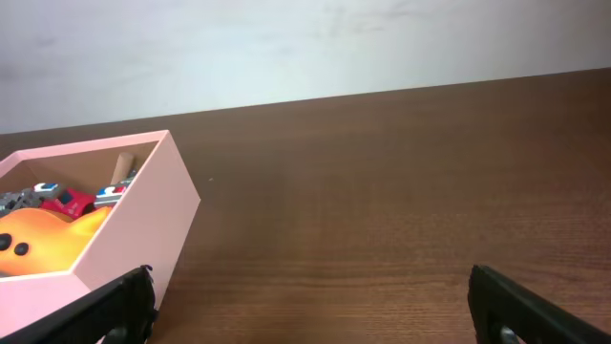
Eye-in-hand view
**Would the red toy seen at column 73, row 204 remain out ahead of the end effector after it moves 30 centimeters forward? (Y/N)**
N

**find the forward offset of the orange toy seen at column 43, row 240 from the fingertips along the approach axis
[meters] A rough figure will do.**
The orange toy seen at column 43, row 240 is 0.13 meters ahead.

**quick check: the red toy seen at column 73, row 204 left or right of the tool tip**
Easy: left.

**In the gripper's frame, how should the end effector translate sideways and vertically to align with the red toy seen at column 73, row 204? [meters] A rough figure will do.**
It's 0.25 meters left and 0.10 meters down in the gripper's frame.

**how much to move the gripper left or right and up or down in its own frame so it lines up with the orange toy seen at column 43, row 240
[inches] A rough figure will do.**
Shift 9 inches left and 3 inches down.

